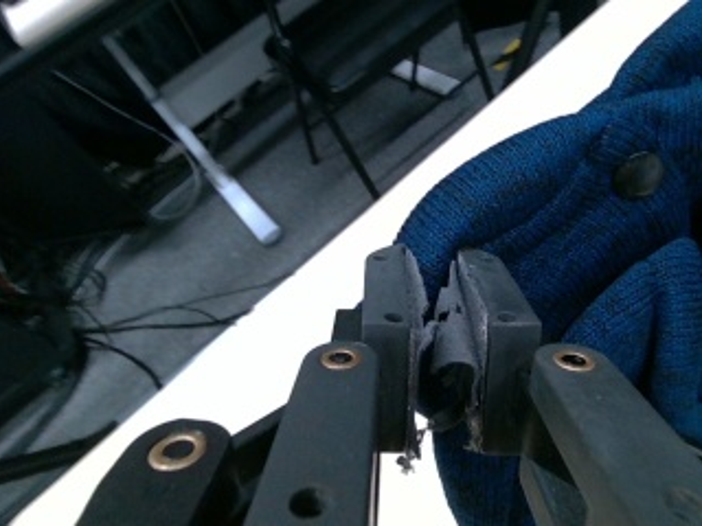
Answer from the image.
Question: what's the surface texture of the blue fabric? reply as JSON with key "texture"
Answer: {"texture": "ribbed knit"}

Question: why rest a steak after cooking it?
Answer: So it keeps its juices

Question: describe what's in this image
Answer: A dark two-fingered gripper with worn pads is next to a blue knitted garment on a white surface, with a grey floor, cables and furniture legs in the background.

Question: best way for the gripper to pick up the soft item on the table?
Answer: Pinch a fold and lift gently

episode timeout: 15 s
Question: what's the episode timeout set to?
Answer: 15 s

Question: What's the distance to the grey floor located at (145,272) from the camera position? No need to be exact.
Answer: approx. 170 cm

